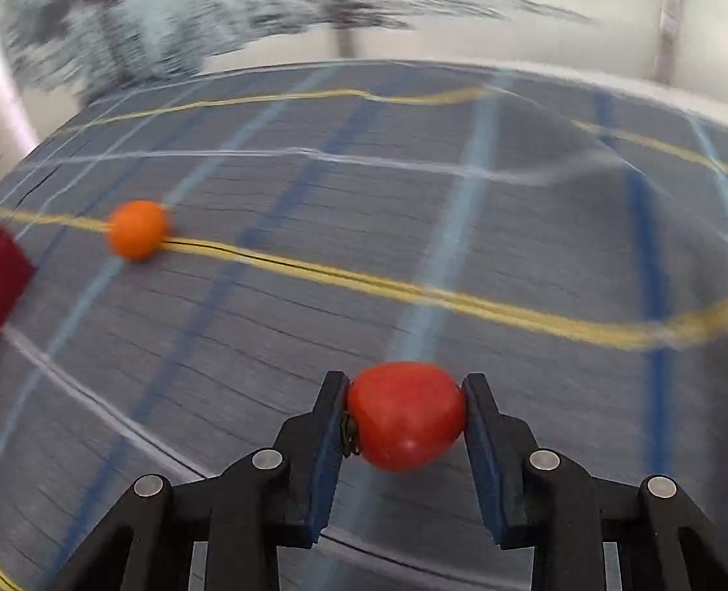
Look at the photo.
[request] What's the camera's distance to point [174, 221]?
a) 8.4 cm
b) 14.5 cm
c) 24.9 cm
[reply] c)
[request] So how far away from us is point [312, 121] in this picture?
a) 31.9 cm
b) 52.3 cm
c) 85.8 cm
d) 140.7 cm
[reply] a)
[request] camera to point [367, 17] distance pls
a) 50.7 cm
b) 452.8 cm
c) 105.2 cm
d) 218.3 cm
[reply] a)
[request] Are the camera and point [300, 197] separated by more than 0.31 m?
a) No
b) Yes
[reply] a)
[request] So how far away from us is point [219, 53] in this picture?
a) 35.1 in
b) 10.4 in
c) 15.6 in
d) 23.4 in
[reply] d)
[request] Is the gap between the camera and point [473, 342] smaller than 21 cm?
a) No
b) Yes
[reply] b)
